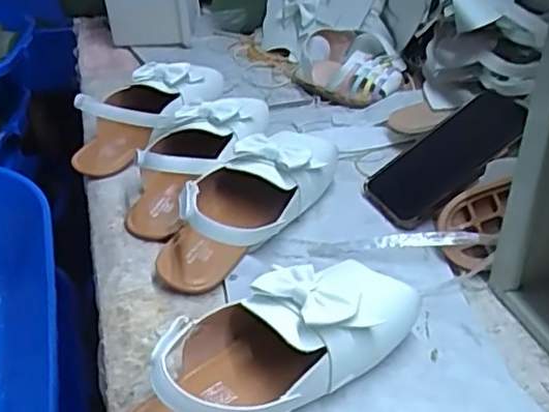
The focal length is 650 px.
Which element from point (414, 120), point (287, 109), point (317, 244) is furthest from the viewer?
point (287, 109)

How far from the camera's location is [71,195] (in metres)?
1.26

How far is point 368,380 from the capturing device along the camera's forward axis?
43.0 centimetres

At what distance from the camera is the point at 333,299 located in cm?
40.7

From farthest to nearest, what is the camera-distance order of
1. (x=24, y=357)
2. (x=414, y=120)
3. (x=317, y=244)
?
(x=24, y=357), (x=414, y=120), (x=317, y=244)

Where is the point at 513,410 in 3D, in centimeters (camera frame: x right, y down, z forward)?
(14.8, 12.7, 41.3)

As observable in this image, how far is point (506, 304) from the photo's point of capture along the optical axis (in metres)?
0.50

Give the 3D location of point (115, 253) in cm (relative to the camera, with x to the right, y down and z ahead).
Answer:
(-13.4, 4.0, 54.2)

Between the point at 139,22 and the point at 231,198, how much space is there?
394 millimetres

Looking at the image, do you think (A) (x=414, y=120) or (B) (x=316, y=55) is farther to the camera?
(B) (x=316, y=55)

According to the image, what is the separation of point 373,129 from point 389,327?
32.5 centimetres

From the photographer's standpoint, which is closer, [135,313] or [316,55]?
[135,313]

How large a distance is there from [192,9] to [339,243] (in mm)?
516

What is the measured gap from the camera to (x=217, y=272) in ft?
1.69

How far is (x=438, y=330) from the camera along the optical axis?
1.535ft

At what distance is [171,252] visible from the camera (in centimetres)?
53.1

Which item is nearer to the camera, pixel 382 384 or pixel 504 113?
pixel 382 384

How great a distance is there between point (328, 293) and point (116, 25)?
23.98 inches

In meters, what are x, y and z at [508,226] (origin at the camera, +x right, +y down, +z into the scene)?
(0.171, 0.015, 0.488)

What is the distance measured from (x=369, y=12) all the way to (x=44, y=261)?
0.56 metres

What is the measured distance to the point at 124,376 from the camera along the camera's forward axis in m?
0.43

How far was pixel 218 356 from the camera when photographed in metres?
0.43

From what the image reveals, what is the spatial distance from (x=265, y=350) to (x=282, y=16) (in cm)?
54.8
